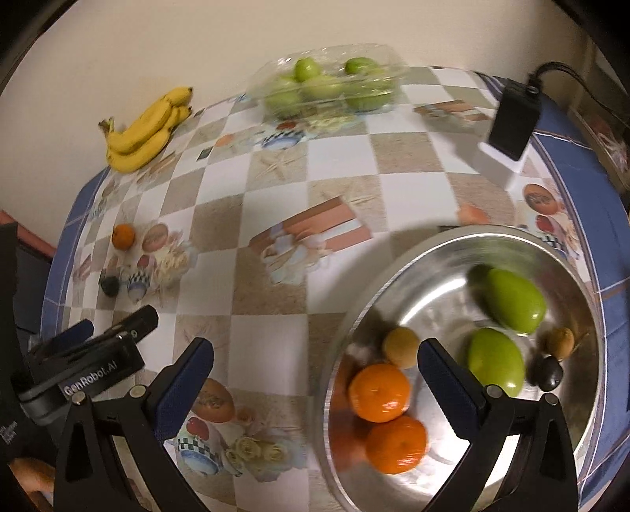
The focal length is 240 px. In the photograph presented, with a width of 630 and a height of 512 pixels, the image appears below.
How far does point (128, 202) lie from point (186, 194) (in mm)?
156

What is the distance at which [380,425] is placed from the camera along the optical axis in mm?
121

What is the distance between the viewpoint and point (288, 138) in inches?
9.78

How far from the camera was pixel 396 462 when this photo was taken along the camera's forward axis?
0.333ft

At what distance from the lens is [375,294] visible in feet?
0.46

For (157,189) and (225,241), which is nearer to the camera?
(225,241)

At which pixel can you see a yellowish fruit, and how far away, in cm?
(402, 347), 13.7 cm

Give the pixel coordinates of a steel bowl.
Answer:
[524,244]

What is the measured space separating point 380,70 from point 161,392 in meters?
0.37

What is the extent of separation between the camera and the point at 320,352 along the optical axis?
16.7cm

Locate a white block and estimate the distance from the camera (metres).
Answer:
(501, 167), 0.155 metres

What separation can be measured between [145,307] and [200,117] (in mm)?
372

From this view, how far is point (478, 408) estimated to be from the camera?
0.06 m

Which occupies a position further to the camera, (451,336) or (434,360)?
(451,336)

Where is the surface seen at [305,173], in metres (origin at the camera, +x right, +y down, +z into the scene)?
(-0.009, -0.095, 0.223)

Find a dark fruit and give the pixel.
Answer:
[547, 372]

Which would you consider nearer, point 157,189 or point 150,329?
point 150,329

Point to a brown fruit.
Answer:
(559,343)

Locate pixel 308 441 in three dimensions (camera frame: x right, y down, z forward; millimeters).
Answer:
(-4, 125, 145)

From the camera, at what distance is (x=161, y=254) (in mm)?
240

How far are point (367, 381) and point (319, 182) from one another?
0.17m

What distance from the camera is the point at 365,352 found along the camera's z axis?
14.6 centimetres
